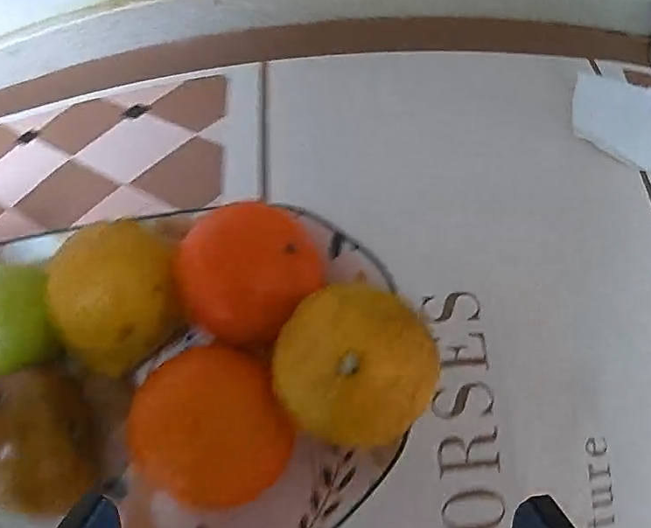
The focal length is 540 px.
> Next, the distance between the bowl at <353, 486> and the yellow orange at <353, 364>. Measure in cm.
6.5
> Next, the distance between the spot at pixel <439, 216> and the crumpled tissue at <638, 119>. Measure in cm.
15.2
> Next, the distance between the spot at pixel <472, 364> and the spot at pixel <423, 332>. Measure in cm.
7.3
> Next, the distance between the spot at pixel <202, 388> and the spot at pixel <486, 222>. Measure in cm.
16.8
